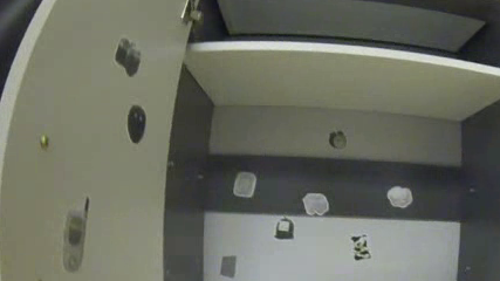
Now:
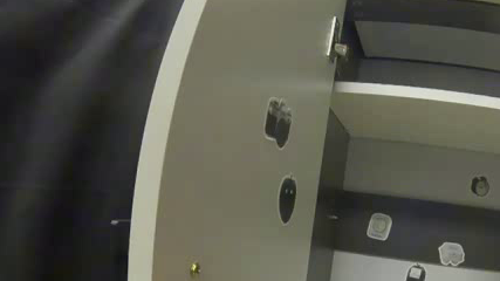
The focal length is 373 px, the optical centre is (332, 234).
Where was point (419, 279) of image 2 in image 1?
[288, 231]
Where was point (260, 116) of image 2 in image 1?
[114, 47]
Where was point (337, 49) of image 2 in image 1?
[192, 15]
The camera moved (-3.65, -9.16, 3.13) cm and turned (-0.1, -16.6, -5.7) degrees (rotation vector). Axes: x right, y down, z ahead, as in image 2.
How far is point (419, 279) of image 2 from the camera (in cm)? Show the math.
Same point in image 1: (288, 231)
Lens distortion: too large to triangulate
Estimated depth ≈ 62.5 cm
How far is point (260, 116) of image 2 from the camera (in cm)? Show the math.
Same point in image 1: (114, 47)
Lens distortion: too large to triangulate
Estimated depth ≈ 22.5 cm
